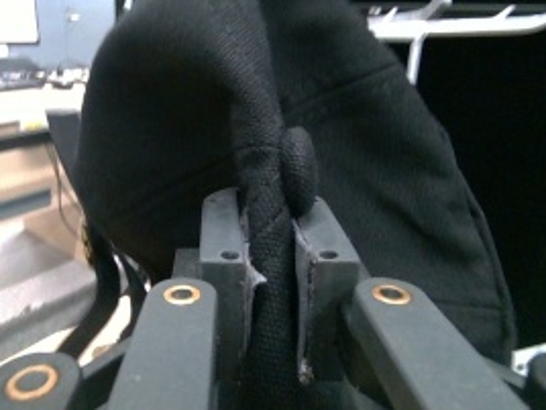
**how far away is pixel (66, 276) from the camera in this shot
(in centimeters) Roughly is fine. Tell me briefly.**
The camera is separated from pixel (66, 276) by 160 cm.

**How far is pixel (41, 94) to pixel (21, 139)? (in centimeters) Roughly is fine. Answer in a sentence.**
The segment joining pixel (41, 94) and pixel (21, 139) has a length of 42 cm.

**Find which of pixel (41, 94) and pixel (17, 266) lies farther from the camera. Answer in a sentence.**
Between pixel (41, 94) and pixel (17, 266), the more distant from the lens is pixel (17, 266).

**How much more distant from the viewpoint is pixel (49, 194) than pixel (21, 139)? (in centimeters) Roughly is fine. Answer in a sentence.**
Compared with pixel (21, 139), pixel (49, 194) is farther from the lens by 41 cm.

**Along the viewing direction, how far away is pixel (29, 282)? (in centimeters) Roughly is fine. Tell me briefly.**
Pixel (29, 282) has a depth from the camera of 153 cm.

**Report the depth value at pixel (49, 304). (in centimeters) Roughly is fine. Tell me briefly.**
Judging by eye, pixel (49, 304) is 144 cm from the camera.

